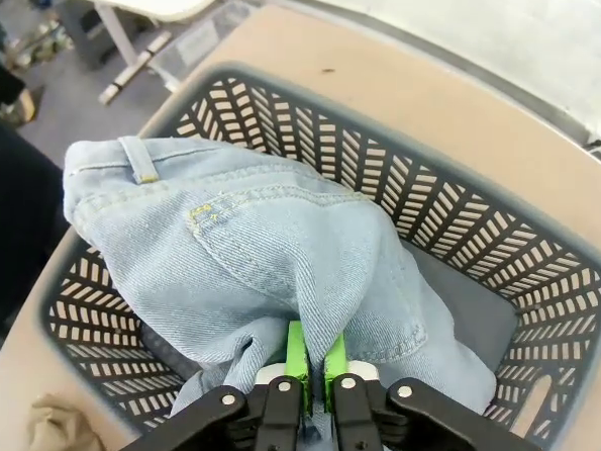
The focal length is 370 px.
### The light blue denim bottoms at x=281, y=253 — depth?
0.134 m.

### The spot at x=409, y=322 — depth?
0.152 m.

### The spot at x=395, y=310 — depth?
0.151 m.

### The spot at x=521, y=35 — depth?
1.093 m.

